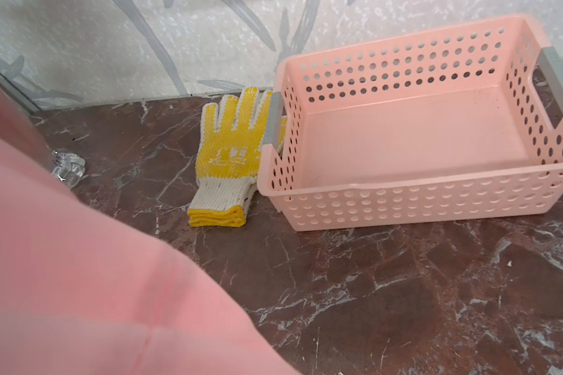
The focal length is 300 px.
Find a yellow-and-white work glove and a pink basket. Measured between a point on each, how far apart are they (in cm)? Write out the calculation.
Yellow-and-white work glove: pixel (234, 121), depth ≈ 46.4 cm
Pink basket: pixel (423, 136), depth ≈ 38.8 cm
Difference across the image ≈ 26.7 cm
Depth difference = 46.4 - 38.8 = 7.6 cm
Total distance = √(difference across the image² + depth difference²) = √(26.7² + 7.6²) = 27.8 cm
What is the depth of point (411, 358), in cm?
27.2
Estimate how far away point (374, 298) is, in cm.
30.4
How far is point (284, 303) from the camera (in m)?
0.322
